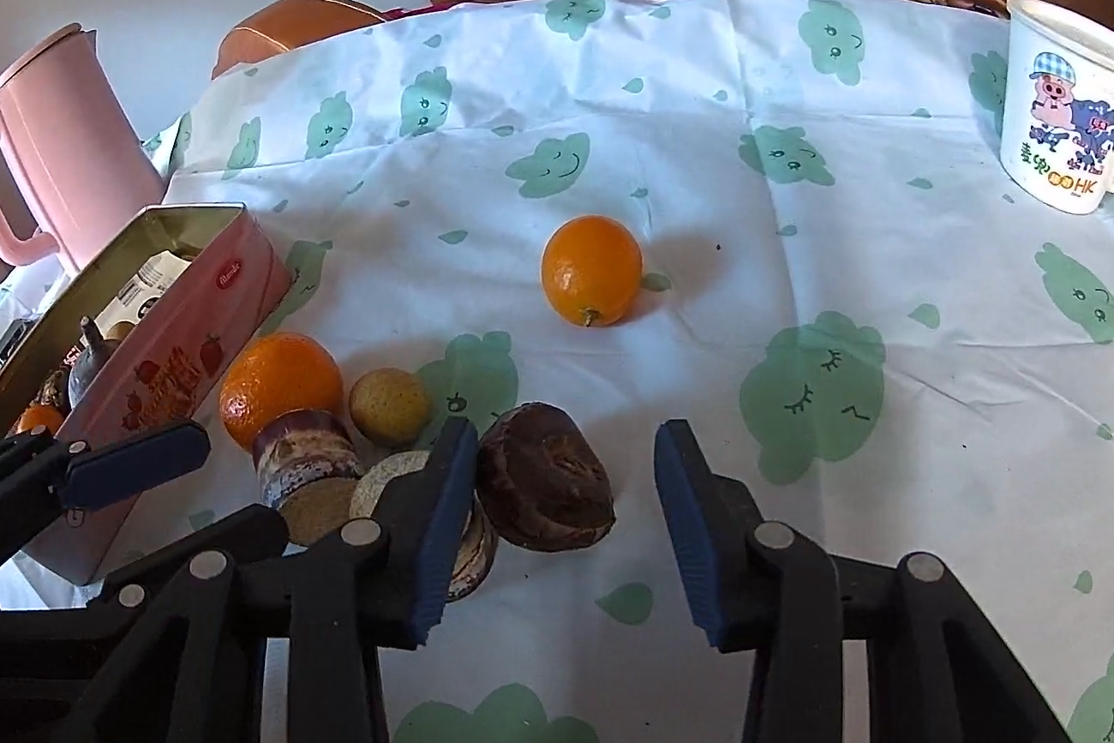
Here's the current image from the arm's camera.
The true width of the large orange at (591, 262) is 0.034 m.
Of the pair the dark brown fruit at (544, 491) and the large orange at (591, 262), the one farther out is the large orange.
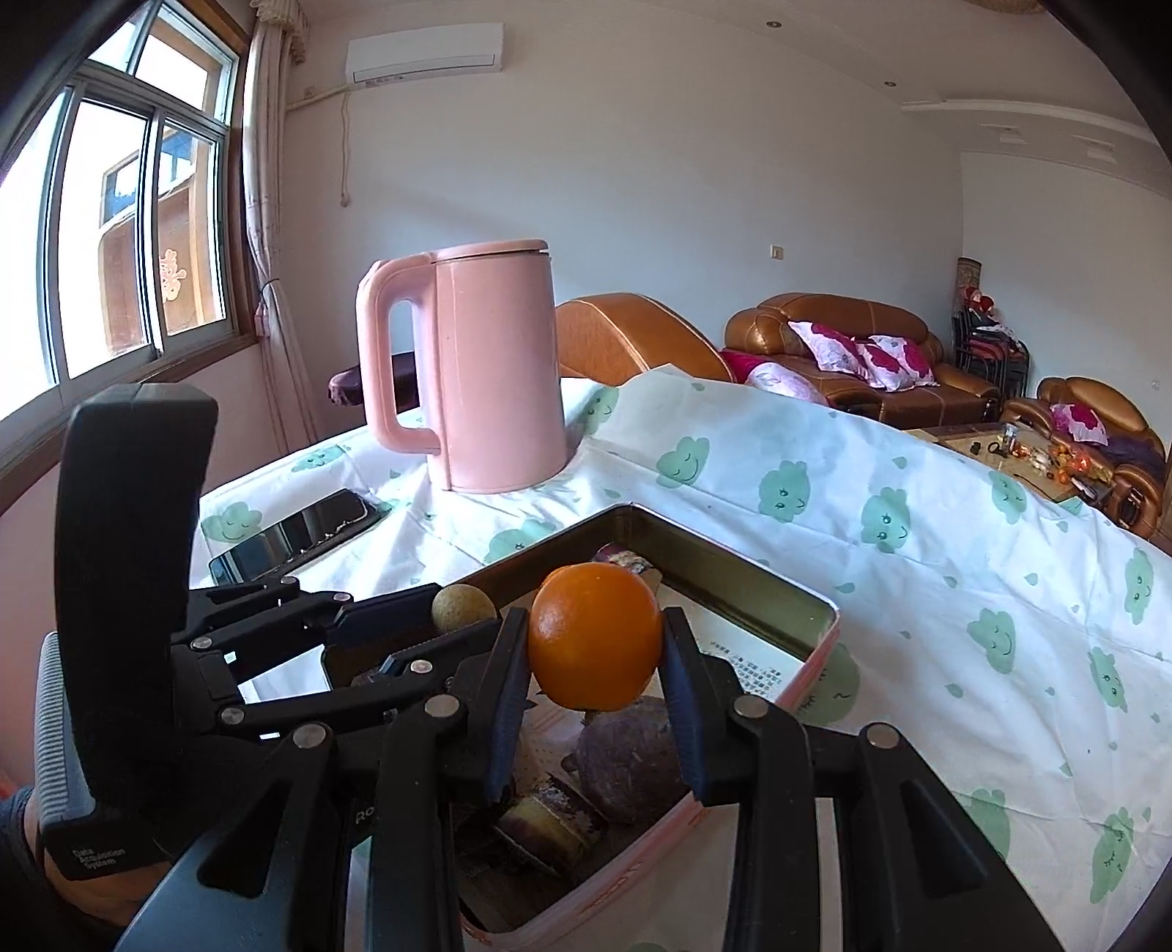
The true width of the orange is 0.032 m.
